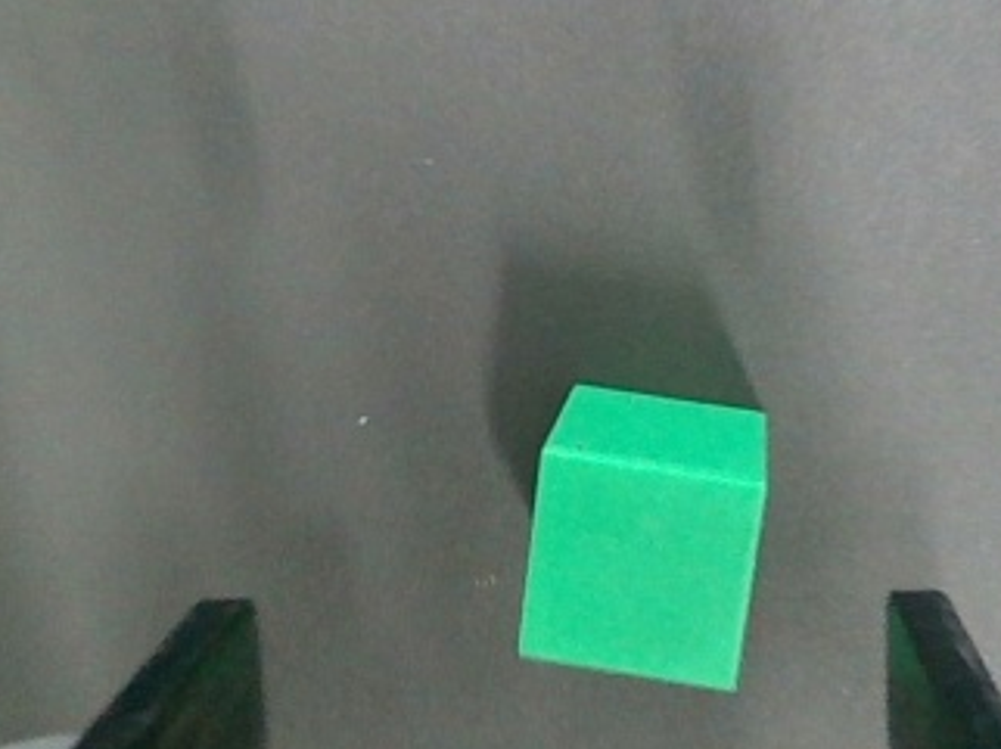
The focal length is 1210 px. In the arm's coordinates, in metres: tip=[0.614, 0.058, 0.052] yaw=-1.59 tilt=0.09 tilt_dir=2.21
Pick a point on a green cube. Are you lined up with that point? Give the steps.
Green cube: at (645, 536)
Spot straight below the gripper: (597, 609)
Offset right in the image ≈ 0.008 m
Offset up in the image ≈ 0.012 m
Image right, in the arm's axes = (cos(yaw), sin(yaw)) = (cos(-1.59), sin(-1.59)) = (-0.019, -1.000)
Image up, in the arm's axes = (-sin(yaw), cos(yaw)) = (1.000, -0.019)
Move = offset right × image right + offset up × image up = 0.008 × (-0.019, -1.000) + 0.012 × (1.000, -0.019) = (0.012, -0.008) m
Target = tip + move = (0.614, 0.058) + (0.012, -0.008) = (0.626, 0.050) m
Length of the move = √(0.012² + (-0.008)²) = 0.014 m
Lined up (within 0.02 m)? 0.014 < 0.02, so yes
